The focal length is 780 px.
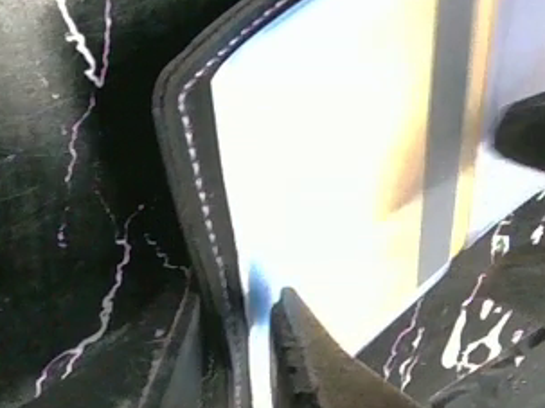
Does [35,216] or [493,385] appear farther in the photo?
[493,385]

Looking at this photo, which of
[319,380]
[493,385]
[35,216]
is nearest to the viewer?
[319,380]

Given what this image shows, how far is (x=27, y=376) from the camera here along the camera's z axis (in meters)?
0.14

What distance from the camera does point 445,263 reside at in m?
0.20

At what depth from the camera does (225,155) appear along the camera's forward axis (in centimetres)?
12.2

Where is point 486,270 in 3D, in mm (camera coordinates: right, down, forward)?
(67, 21, 248)

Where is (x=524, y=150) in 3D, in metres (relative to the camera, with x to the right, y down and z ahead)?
(0.058, -0.013, 0.182)

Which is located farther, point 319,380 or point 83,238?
point 83,238

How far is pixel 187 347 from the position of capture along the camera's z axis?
114 mm

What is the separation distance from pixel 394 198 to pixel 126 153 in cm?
6.2

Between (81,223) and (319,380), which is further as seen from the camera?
(81,223)

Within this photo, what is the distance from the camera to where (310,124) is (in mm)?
135

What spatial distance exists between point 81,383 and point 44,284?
0.04m

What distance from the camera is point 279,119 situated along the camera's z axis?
12.9cm

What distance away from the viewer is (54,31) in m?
0.11

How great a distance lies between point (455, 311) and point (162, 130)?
159 mm

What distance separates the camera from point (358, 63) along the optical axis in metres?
0.14

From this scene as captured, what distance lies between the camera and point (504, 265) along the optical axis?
144mm

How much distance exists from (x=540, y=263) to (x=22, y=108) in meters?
0.09

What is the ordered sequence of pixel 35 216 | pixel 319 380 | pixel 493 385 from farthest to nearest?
pixel 493 385, pixel 35 216, pixel 319 380

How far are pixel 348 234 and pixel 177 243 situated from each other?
0.116ft

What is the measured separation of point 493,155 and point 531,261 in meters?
0.05

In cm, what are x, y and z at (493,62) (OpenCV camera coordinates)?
(4.7, -3.0, 16.8)
